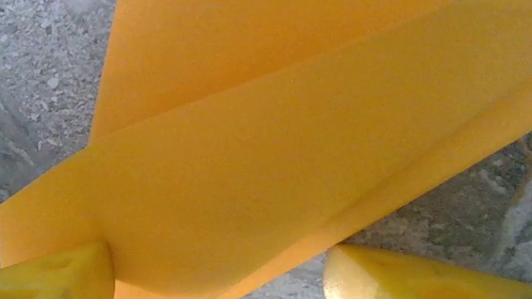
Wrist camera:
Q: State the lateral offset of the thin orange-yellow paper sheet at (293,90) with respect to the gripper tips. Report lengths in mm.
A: 11 mm right
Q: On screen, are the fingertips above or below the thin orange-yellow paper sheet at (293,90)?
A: below
